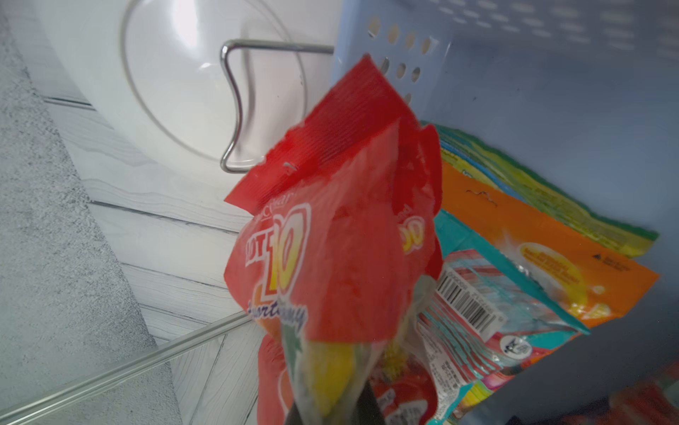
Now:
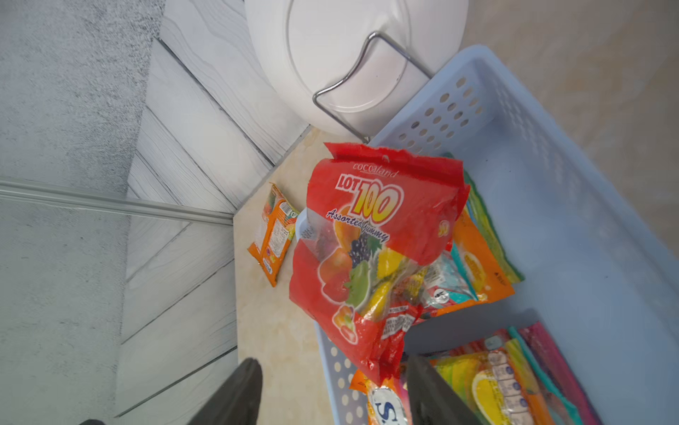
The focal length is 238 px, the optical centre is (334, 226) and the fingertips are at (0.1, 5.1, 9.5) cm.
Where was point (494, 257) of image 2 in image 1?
[576, 226]
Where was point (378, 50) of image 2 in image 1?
[257, 65]
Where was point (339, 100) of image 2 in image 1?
[258, 149]
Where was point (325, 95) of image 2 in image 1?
[238, 154]
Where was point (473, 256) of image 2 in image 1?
[537, 245]
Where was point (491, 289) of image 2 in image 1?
[606, 290]
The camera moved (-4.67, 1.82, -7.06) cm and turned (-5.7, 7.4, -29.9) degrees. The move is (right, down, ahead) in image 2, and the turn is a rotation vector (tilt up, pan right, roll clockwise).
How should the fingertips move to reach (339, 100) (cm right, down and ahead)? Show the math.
In image 1: (258, 149)
Lens distortion: small
Without the rotation = (258, 149) rotated by (5.7, -7.4, 29.9) degrees = (280, 80)
Disparity in x = 280 - 339 = -59 px
Pixels from centre = 280 - 334 = -54 px
Depth = (focal length * move right - pixels from centre * move ahead) / disparity = (238 * (-4.67) - (-54) * (-7.06)) / (-59) = (-1111.46 - 381.24) / (-59) = -1492.7 / (-59) = 25.3 cm
Right of the camera: about 0.5 cm
Down from the camera: about -12.5 cm
Offset = (right, down, depth) - fingertips = (0.5, -12.5, 25.3) - (0.1, 5.1, 9.5) = (0.4, -17.6, 15.8) cm
Is that point where the fingertips would close? no
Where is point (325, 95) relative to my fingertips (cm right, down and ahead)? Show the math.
In image 1: (238, 154)
Lens distortion: small
Without the rotation = (238, 154) rotated by (5.7, -7.4, 29.9) degrees = (258, 73)
Disparity in x = 258 - 325 = -67 px
Pixels from centre = 258 - 334 = -76 px
Depth = (focal length * move right - pixels from centre * move ahead) / disparity = (238 * (-4.67) - (-76) * (-7.06)) / (-67) = (-1111.46 - 536.56) / (-67) = -1648.02 / (-67) = 24.6 cm
Right of the camera: about -1.0 cm
Down from the camera: about -12.6 cm
Offset = (right, down, depth) - fingertips = (-1.0, -12.6, 24.6) - (0.1, 5.1, 9.5) = (-1.1, -17.7, 15.1) cm
Is that point where the fingertips would close? no
